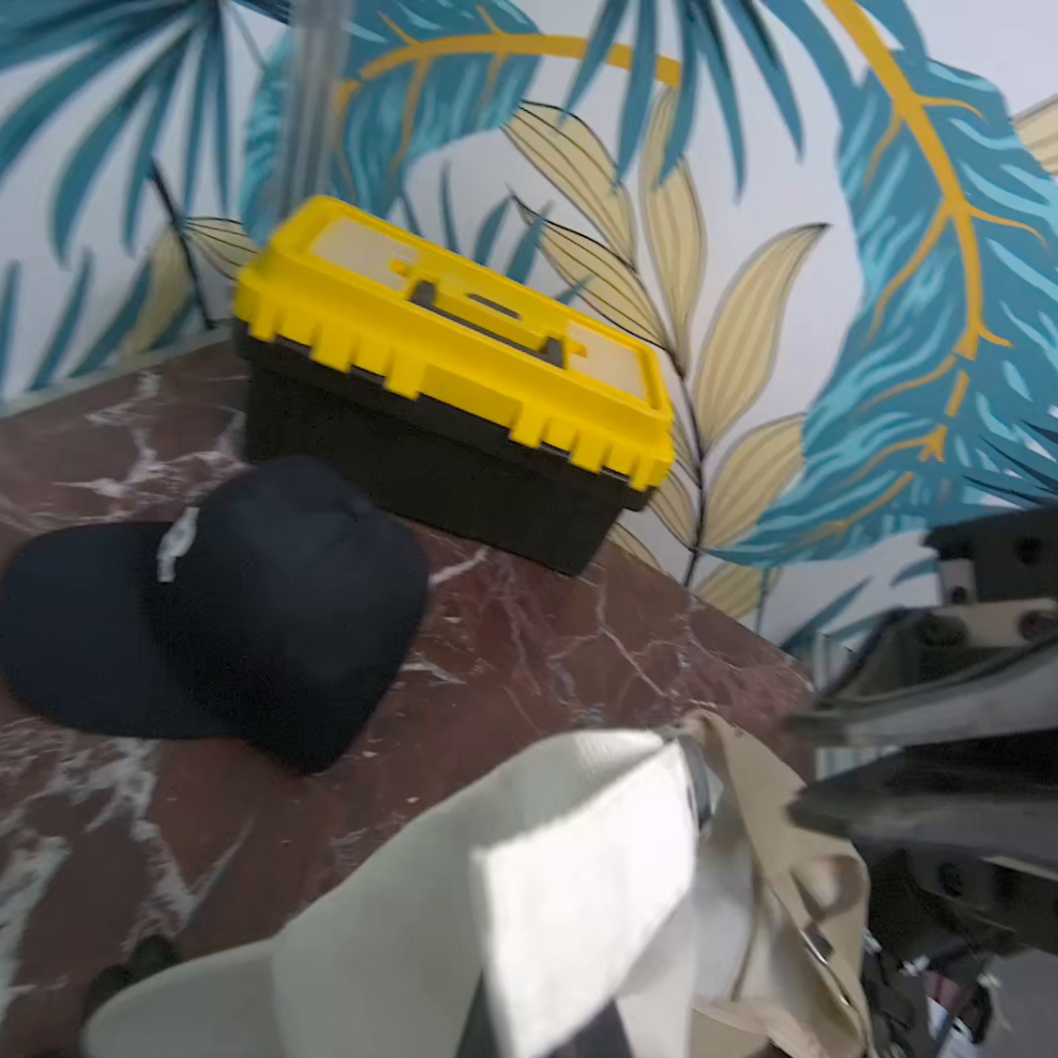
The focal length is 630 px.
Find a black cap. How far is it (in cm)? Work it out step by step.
Pixel: (231, 621)
Opposite edges: (12, 561), (414, 634)
Span in the image = sqrt((414 - 12)^2 + (634 - 561)^2) = 409 px
Actual span: about 24.3 cm
Distance from the camera = focal length * actual span / span in the image = 630 * 24.3 / 409 = 37.4 cm
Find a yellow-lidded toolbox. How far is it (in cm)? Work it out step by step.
Pixel: (488, 409)
Opposite edges: (235, 303), (651, 491)
Span in the image = sqrt((651 - 235)^2 + (491 - 303)^2) = 457 px
Actual span: about 34.2 cm
Distance from the camera = focal length * actual span / span in the image = 630 * 34.2 / 457 = 47.1 cm
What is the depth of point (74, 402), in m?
0.52
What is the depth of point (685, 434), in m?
0.68
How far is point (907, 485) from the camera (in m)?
0.63
